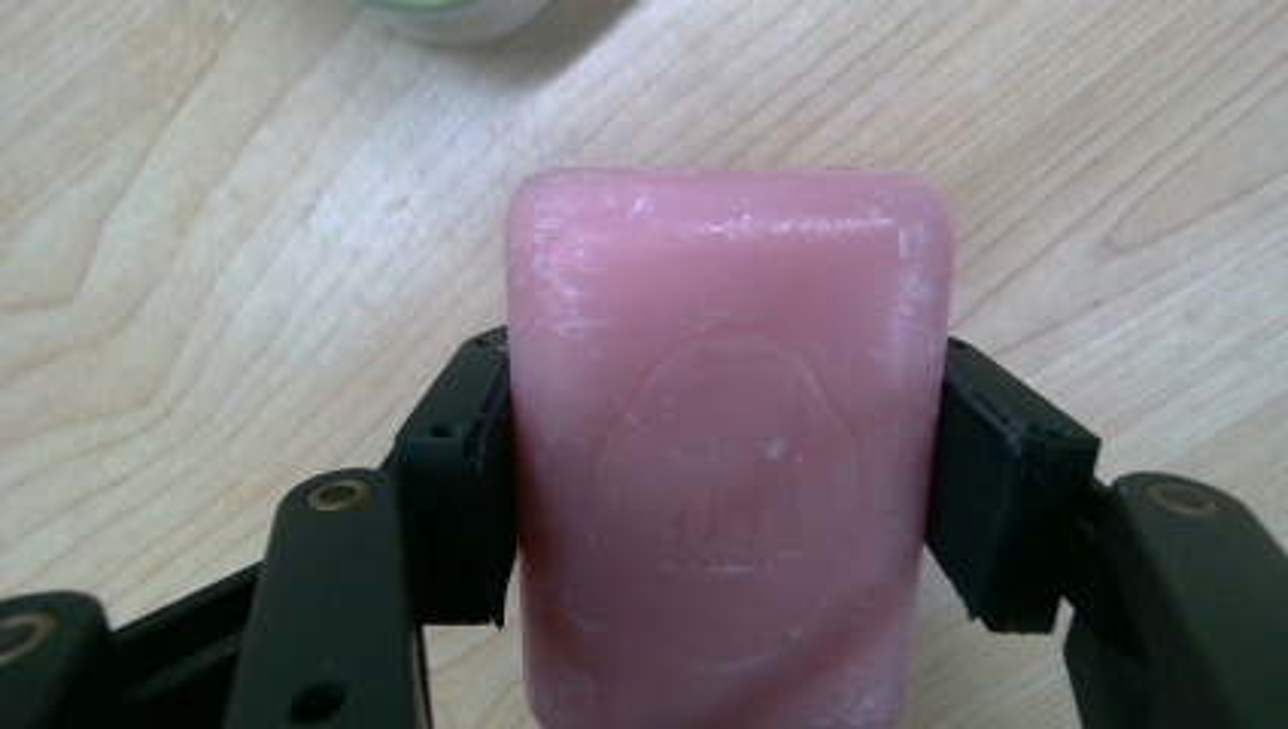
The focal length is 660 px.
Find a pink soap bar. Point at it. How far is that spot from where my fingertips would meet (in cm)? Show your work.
Where the fingertips would meet: pixel (703, 376), depth ≈ 11.2 cm
Pink soap bar: pixel (730, 296), depth ≈ 7.2 cm
Ahead = object depth − fingertip depth = 7.2 − 11.2 = -4.0 cm
Right of the fingertips ≈ 0.0 cm
Down from the fingertips ≈ -0.9 cm
Distance = √(ahead² + right² + down²) = √((-4.0)² + 0.0² + (-0.9)²) = 4.1 cm
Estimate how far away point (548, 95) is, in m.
0.123
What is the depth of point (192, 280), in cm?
13.2
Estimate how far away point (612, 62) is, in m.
0.121
